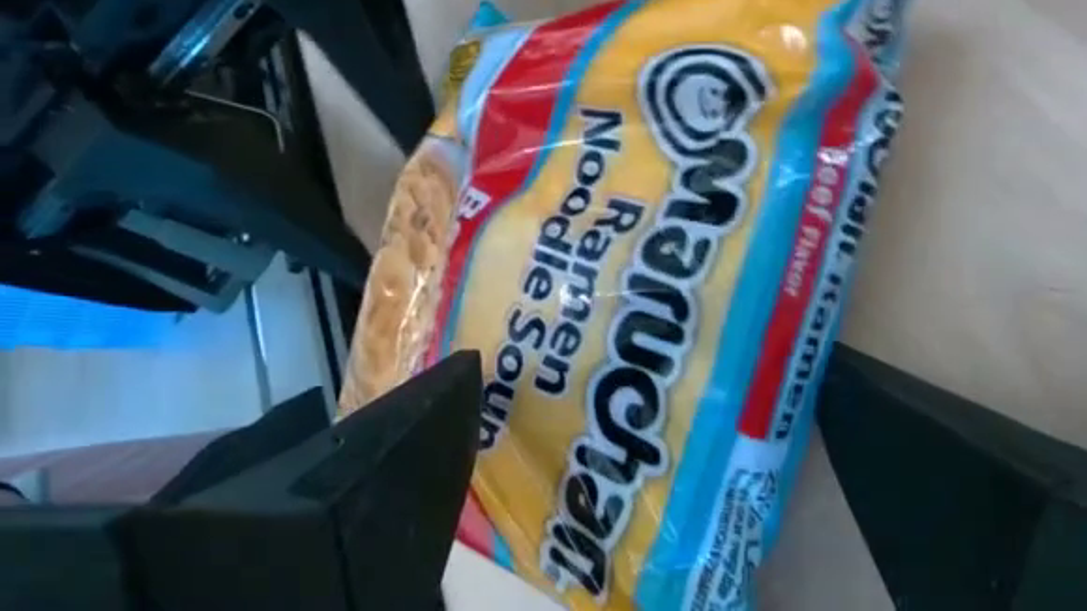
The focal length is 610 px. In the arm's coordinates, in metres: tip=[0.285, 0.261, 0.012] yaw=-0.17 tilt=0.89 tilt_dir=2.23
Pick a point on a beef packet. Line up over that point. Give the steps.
Beef packet: pixel (636, 293)
Going straight down, the gripper lands at: (659, 378)
Offset right in the picture ≈ 0.009 m, ignoring height (the point only appears left of the landing spot because of the viewpoint)
Offset up in the picture ≈ 0.013 m
Picture right, in the arm's axes = (cos(yaw), sin(yaw)) = (cos(-0.17), sin(-0.17)) = (0.986, -0.169)
Picture up, in the arm's axes = (-sin(yaw), cos(yaw)) = (0.169, 0.986)
Move = offset right × picture right + offset up × picture up = 0.009 × (0.986, -0.169) + 0.013 × (0.169, 0.986) = (0.011, 0.011) m
New position = tip + move = (0.285, 0.261) + (0.011, 0.011) = (0.296, 0.272) m
Distance to move = √(0.011² + 0.011²) = 0.016 m
Already lined up (within 0.02 m)? 0.016 < 0.02, so yes
